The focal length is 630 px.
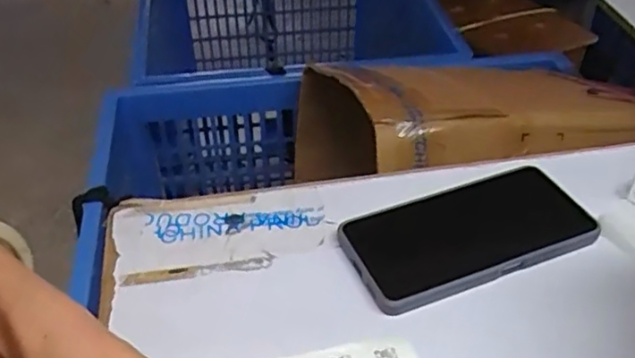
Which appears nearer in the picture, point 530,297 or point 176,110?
point 530,297

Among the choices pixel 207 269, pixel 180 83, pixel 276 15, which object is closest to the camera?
pixel 207 269

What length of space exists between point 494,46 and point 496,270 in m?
1.07

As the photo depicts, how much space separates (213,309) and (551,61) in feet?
3.04

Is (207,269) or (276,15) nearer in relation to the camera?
(207,269)

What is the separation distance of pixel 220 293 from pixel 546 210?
0.23 meters

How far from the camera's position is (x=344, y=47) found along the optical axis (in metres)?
1.92

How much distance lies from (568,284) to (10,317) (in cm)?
32.5

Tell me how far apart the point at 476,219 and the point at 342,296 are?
0.11m

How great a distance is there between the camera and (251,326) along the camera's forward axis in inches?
15.34

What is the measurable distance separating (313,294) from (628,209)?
0.23 meters

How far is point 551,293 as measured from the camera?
1.314 ft

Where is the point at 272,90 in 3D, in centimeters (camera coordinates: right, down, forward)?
(-8.0, -15.6, 110.9)

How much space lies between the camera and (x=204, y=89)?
43.55 inches

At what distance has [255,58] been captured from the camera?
1.91m

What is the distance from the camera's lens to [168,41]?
6.064 ft

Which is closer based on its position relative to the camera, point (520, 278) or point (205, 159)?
point (520, 278)

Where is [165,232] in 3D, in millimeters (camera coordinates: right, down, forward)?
(-106, 37, 438)

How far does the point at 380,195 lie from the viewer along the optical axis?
1.486 ft

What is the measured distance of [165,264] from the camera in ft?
1.36

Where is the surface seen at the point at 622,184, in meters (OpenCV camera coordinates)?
(0.227, 0.004, 0.468)

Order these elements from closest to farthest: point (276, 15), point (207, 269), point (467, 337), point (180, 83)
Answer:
1. point (467, 337)
2. point (207, 269)
3. point (180, 83)
4. point (276, 15)

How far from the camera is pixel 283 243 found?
1.407 ft
